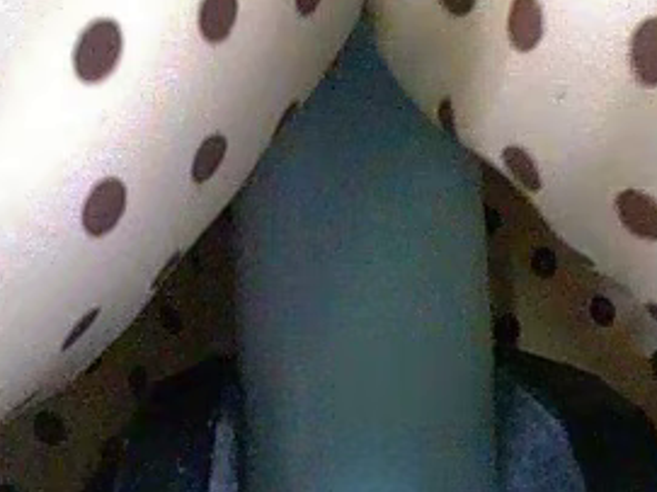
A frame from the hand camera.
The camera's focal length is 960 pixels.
Query: Tell me the distance between pixel (447, 369) and the light green marker at (362, 449).
Result: The vector from pixel (447, 369) to the light green marker at (362, 449) has a length of 1.1 cm.
Query: Please compute the straight-line distance between pixel (408, 476) and pixel (202, 107).
Result: From pixel (408, 476) to pixel (202, 107) it is 3.8 cm.
Query: i need the depth for pixel (558, 56)
Result: The distance between the lens and pixel (558, 56) is 6.3 cm.
Query: What is the direct line distance between pixel (558, 56) and pixel (384, 325)?
Result: The distance separating pixel (558, 56) and pixel (384, 325) is roughly 3.1 cm.
Query: Quick check: how far is pixel (258, 396) from pixel (483, 342)?
Result: Pixel (258, 396) and pixel (483, 342) are 2.1 cm apart.
Query: Depth to the light green marker at (362, 449), please.
Result: Looking through the camera, the light green marker at (362, 449) is about 8.4 cm away.
Query: At what distance from the camera does pixel (384, 325) appear?
Result: The depth at pixel (384, 325) is 8.4 cm.
Query: What's the z-distance of pixel (202, 107) from the camera?
Result: The distance from the camera to pixel (202, 107) comes out to 6.7 cm.
